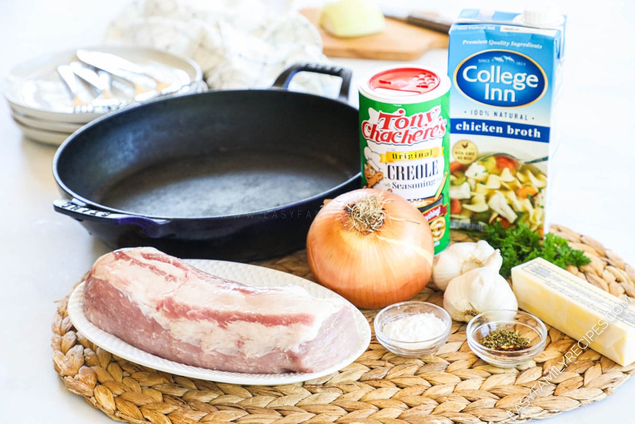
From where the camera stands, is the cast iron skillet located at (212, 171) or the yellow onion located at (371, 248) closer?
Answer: The yellow onion.
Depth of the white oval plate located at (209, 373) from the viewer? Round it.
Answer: 69 cm.
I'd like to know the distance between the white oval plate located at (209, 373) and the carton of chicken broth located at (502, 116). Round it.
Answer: 31 cm.
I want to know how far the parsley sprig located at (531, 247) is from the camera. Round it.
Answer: 81 cm.
